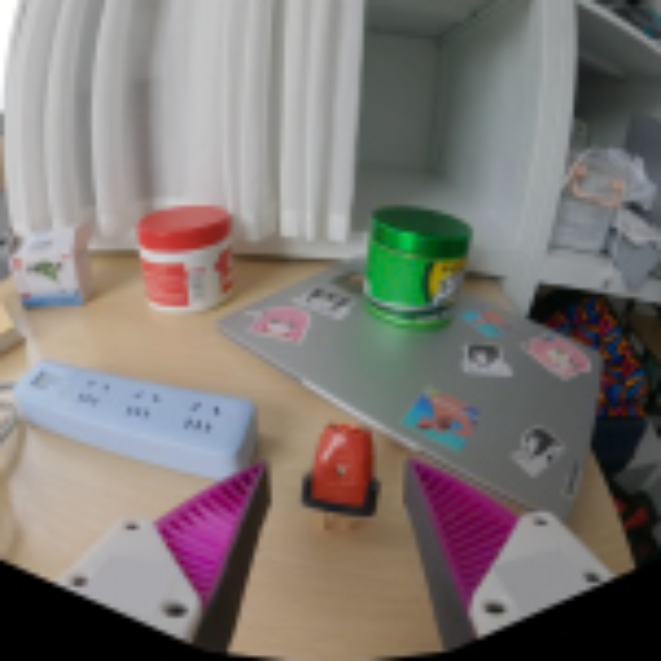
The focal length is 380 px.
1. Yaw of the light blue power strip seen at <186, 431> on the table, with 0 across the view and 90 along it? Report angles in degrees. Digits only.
5
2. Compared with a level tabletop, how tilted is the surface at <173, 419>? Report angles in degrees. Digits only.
2
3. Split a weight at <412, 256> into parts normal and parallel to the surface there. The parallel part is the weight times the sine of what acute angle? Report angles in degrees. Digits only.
85
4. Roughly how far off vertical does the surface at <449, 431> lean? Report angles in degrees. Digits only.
89
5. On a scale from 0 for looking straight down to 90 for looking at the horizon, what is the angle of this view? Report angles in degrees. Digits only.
56
